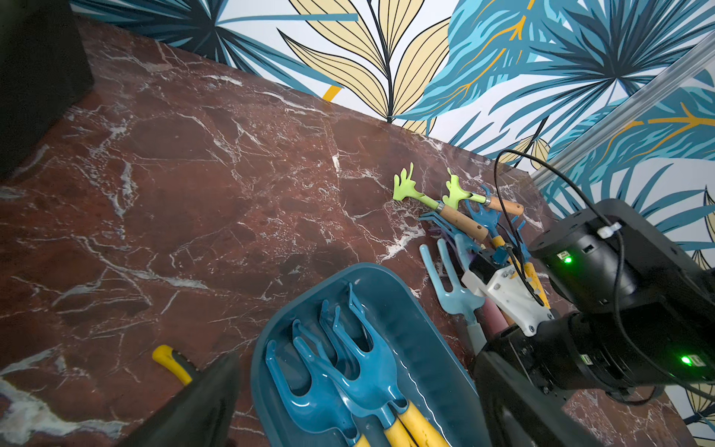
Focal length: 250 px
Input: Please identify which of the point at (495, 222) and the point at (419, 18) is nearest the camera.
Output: point at (419, 18)
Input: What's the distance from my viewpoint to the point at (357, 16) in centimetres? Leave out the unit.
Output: 40.5
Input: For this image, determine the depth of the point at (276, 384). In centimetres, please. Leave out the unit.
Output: 21.8
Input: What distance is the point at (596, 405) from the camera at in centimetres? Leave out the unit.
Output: 38.5
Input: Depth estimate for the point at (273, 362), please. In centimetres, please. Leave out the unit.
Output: 22.3
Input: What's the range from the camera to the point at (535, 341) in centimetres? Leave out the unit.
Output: 24.6
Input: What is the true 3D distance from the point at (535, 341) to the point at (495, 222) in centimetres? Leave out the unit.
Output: 30.4
